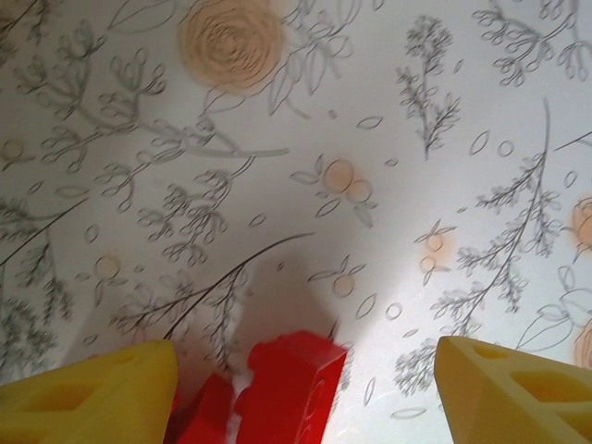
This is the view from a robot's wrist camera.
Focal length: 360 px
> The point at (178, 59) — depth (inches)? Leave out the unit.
5.3
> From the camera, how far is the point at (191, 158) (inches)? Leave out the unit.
5.3
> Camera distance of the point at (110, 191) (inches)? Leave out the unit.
5.3
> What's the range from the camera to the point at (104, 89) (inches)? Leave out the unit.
5.2
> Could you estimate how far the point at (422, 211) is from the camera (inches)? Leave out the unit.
5.6
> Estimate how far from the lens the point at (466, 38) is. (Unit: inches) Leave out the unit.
5.6
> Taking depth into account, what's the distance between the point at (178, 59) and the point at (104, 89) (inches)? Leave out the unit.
1.2
